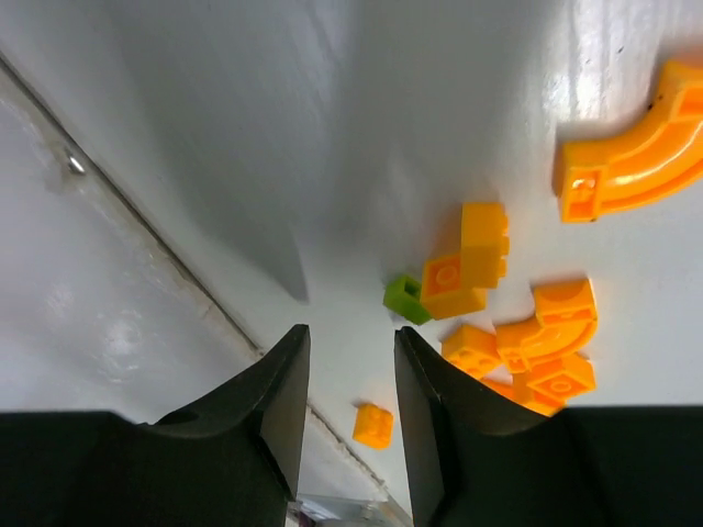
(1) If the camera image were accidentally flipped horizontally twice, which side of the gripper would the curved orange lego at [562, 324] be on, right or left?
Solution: Right
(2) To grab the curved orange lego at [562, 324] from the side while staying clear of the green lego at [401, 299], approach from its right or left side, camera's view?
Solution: Right
